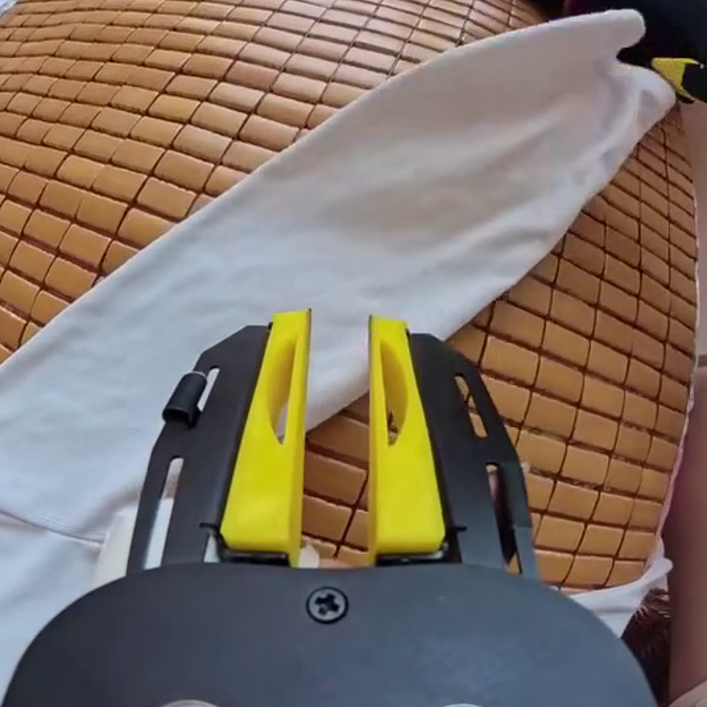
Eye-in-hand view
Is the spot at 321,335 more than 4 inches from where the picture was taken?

Yes.

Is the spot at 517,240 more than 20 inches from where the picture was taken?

No.

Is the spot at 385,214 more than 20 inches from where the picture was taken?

No.

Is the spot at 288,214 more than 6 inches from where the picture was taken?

Yes.

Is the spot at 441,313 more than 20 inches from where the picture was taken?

No.

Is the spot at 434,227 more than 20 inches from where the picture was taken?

No.

